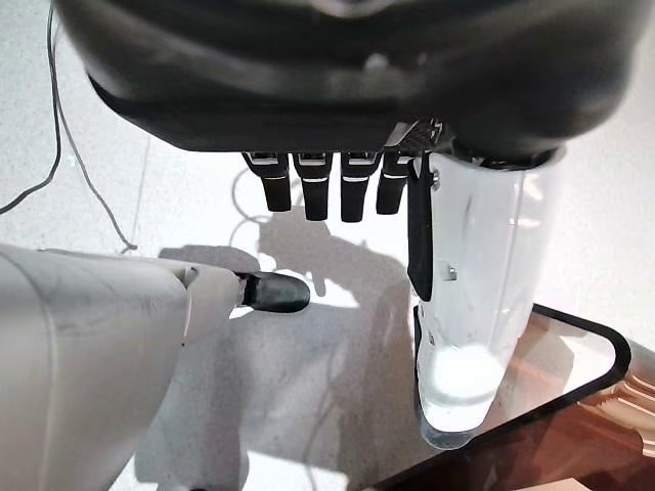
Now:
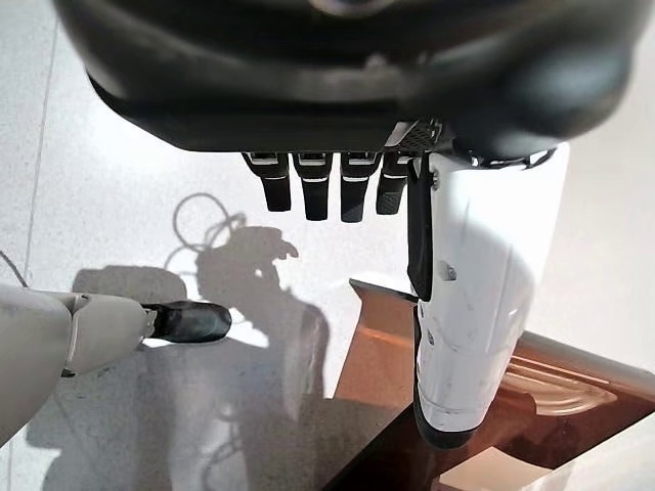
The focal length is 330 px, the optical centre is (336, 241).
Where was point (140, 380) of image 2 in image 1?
[222, 338]
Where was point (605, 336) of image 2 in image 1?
out of view
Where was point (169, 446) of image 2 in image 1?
[242, 404]
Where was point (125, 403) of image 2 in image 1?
[208, 358]
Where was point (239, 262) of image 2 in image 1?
[322, 238]
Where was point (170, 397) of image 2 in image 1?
[247, 359]
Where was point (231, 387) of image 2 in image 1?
[303, 359]
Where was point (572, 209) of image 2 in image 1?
out of view
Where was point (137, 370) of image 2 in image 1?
[220, 329]
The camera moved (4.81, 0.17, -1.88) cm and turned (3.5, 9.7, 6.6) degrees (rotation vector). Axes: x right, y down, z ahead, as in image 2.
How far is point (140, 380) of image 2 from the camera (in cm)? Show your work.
Match in image 1: (222, 338)
Lens distortion: small
Without the rotation = (222, 338) rotated by (-3.5, -9.7, -6.6) degrees = (166, 386)
Disparity in x = 166 - 140 = 26 px
Pixels from centre = 166 - 336 = -170 px
Depth = (focal length * move right - pixels from centre * move ahead) / disparity = (330 * 4.81 - (-170) * (-1.88)) / 26 = (1587.3 - 319.6) / 26 = 1267.7 / 26 = 48.8 cm
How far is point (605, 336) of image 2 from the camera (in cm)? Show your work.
Match in image 1: out of view, so can't triangulate
Depth by eye: about 78.2 cm
